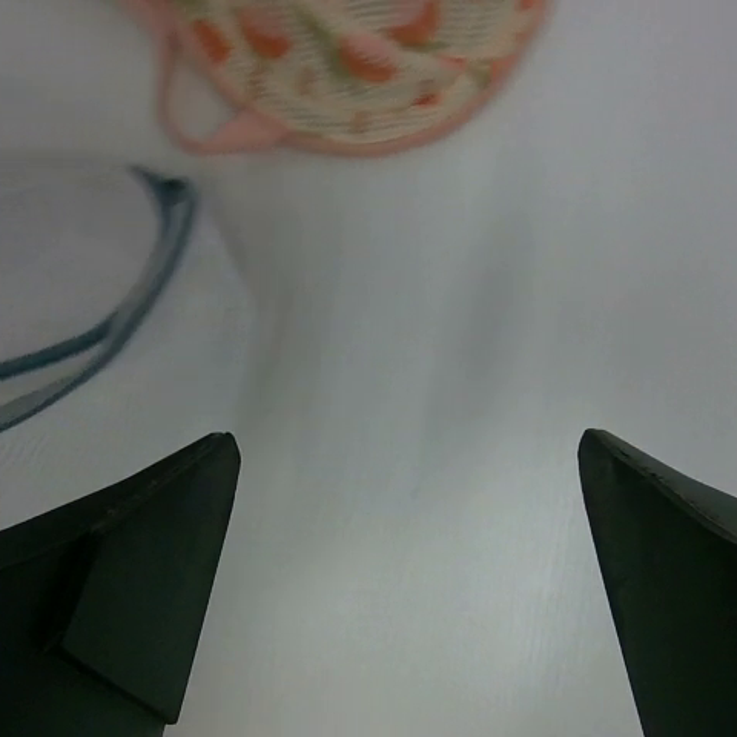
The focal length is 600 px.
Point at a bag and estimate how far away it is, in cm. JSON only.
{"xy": [361, 77], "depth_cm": 28.5}
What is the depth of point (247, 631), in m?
0.307
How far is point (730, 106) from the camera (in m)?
0.327
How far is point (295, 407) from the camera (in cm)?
30.8
